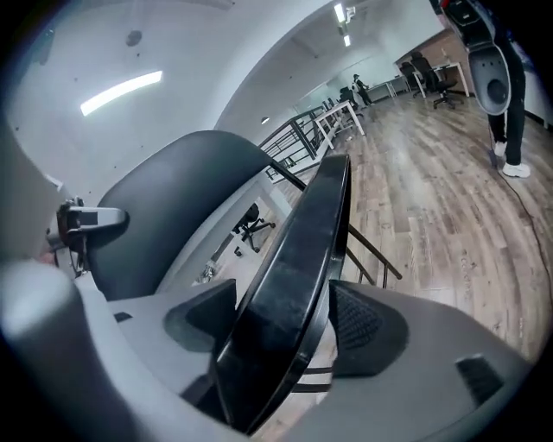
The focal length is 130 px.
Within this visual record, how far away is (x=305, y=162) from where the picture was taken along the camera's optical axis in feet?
8.972

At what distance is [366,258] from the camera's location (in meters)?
0.683

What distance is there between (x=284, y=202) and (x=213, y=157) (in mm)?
287

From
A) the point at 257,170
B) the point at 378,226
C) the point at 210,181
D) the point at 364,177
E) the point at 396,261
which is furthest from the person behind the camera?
the point at 364,177

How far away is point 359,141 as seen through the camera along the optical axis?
1978 millimetres

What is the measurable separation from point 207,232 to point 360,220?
1018 millimetres

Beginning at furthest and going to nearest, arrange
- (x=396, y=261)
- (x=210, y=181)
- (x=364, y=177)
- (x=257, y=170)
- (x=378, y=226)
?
(x=364, y=177) → (x=378, y=226) → (x=396, y=261) → (x=257, y=170) → (x=210, y=181)

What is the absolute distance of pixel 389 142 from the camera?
1351 millimetres

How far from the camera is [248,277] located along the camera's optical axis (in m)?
1.314

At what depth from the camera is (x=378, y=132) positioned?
1751mm

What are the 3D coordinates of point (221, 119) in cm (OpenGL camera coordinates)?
(-139.9, 246.9, -267.5)

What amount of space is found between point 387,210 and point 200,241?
111.6 cm

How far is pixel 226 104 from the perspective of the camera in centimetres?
220.8

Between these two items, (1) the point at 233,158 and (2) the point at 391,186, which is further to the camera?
(2) the point at 391,186

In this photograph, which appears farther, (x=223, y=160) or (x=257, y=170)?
(x=257, y=170)

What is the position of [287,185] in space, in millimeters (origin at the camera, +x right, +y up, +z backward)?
(208, 705, -2748)

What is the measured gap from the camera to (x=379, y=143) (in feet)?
4.860

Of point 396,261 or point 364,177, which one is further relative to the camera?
point 364,177

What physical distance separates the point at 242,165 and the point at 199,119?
13.081 ft

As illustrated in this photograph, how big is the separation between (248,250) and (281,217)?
0.809 m

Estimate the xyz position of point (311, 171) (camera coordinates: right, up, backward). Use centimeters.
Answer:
(65.0, 89.7, -239.0)

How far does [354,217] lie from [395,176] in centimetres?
59.2

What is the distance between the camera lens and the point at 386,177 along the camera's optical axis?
39.44 inches
